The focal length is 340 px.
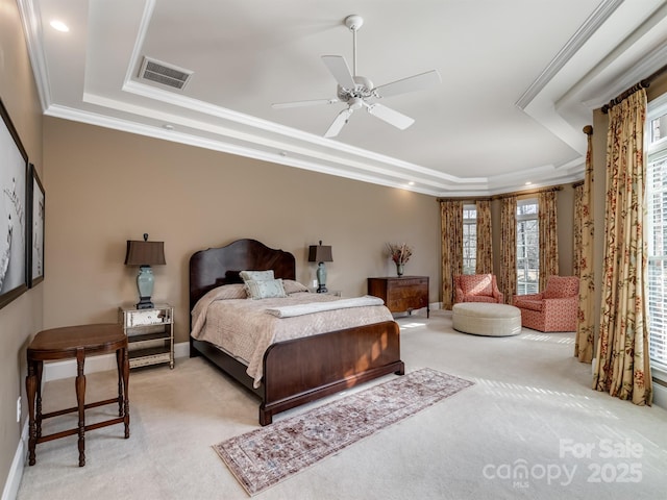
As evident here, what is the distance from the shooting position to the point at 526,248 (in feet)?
24.6

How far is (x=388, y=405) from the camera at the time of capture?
2.94 metres

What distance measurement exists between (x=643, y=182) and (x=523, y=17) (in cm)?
174

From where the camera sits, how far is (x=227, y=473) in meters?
2.05

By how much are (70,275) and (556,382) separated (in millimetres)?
5227

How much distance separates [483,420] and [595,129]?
318 cm

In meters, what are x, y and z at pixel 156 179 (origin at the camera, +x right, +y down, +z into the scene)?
(-2.19, -0.87, 4.23)

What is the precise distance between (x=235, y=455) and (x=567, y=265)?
7.17m

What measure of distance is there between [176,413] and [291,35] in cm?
323

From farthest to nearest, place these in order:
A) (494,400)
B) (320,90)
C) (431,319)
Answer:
(431,319) → (320,90) → (494,400)

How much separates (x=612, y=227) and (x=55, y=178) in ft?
18.4

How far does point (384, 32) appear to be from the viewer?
8.93 ft

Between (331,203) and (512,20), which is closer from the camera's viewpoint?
(512,20)

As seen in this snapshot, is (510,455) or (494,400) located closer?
(510,455)

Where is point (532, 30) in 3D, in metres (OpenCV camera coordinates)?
(1.57, -1.74, 2.70)

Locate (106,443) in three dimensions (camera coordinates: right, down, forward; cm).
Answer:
(-158, 135, 237)

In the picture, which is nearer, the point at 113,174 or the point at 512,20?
the point at 512,20

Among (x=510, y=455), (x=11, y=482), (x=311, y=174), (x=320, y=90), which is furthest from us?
(x=311, y=174)

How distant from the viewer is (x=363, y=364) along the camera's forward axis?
336cm

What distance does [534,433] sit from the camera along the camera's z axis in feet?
8.10

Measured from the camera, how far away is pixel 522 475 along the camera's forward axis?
202 cm

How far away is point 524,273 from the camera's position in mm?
7500

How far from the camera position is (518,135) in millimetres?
5035
